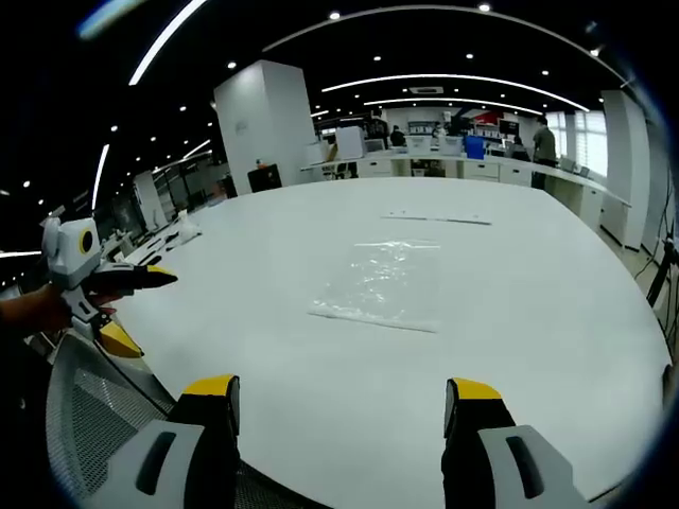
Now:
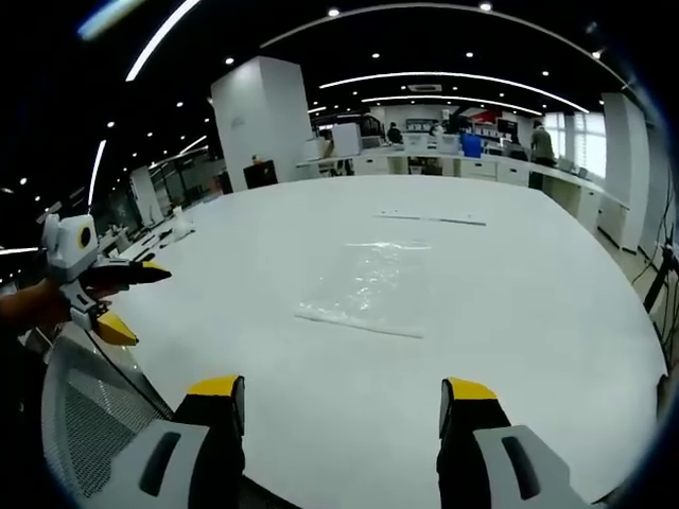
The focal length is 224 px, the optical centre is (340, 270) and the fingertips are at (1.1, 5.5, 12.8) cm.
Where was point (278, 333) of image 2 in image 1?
[290, 332]
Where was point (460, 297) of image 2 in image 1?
[470, 293]
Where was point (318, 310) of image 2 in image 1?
[332, 307]
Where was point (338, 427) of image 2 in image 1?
[350, 424]
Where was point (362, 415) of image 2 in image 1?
[374, 411]
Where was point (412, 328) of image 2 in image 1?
[424, 322]
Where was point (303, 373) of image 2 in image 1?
[316, 370]
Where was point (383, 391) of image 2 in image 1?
[395, 387]
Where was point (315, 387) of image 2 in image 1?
[328, 384]
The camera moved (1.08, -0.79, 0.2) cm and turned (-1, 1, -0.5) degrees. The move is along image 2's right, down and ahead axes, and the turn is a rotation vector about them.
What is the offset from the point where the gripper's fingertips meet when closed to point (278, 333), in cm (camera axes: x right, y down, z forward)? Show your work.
Match in image 1: (290, 332)
Lens distortion: small
Corrected for the turn = (290, 332) rotated by (1, -1, 0.5) degrees = (286, 328)
Disparity in x = 286 - 278 = 8 px, too small to triangulate
Depth ≈ 27.7 cm
Right of the camera ≈ -8.1 cm
Down from the camera ≈ 8.2 cm
Offset = (right, down, depth) - fingertips = (-8.1, 8.2, 27.7) - (1.1, 5.5, 12.8) = (-9.2, 2.7, 14.9) cm
If I closed now, would that point be between the fingertips? no
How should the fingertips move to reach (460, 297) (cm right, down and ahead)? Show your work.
Match in image 1: (470, 293)
Lens distortion: too large to triangulate
Depth ≈ 27.9 cm
Right of the camera ≈ 16.7 cm
Down from the camera ≈ 3.7 cm
Offset = (right, down, depth) - fingertips = (16.7, 3.7, 27.9) - (1.1, 5.5, 12.8) = (15.6, -1.8, 15.1) cm
If I closed now, would that point be between the fingertips? no
